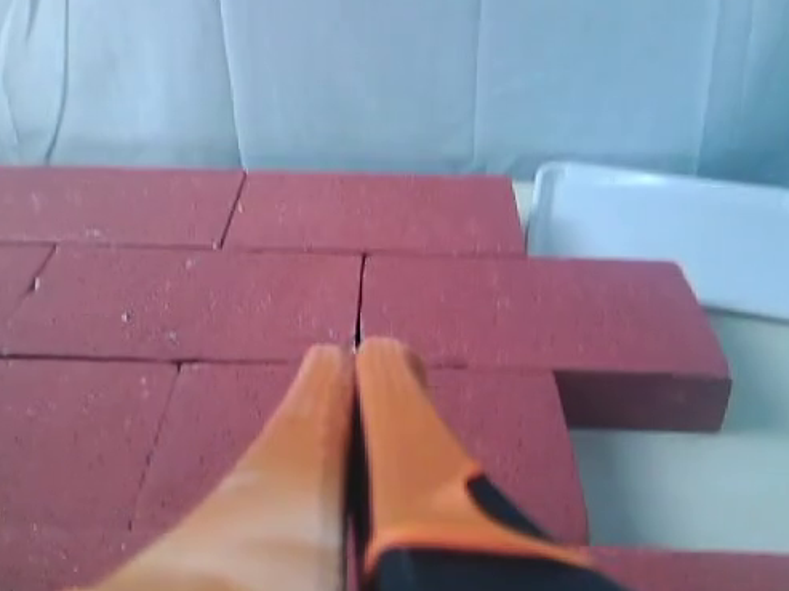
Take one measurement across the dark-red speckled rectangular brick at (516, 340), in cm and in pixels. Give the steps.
Actual size: about 22.0 cm
Edges: (381, 336), (720, 348)
Size in the image = sqrt((720 - 381)^2 + (348 - 336)^2) = 339 px
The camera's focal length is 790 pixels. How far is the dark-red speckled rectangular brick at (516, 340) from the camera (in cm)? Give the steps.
Depth = focal length * actual size / size in the image = 790 * 22.0 / 339 = 51.3 cm
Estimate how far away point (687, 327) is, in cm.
53.2
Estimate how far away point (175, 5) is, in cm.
78.2
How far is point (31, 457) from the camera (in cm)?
44.8
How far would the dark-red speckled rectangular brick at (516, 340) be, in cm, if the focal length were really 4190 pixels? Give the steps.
Depth = focal length * actual size / size in the image = 4190 * 22.0 / 339 = 271.9 cm
